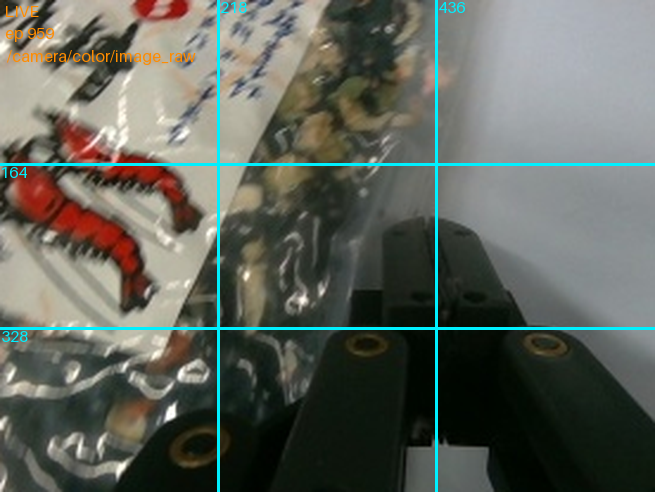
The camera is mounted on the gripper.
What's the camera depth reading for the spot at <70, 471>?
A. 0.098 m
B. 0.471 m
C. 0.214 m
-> A.
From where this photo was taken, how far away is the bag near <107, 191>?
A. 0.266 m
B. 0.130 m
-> B.
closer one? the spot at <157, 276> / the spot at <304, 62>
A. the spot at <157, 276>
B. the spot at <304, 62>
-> A.
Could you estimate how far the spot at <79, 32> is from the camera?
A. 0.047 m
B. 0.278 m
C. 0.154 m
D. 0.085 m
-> C.
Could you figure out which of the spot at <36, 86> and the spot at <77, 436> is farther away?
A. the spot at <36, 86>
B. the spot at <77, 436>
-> A.
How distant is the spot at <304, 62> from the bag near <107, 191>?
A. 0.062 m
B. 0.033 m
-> A.
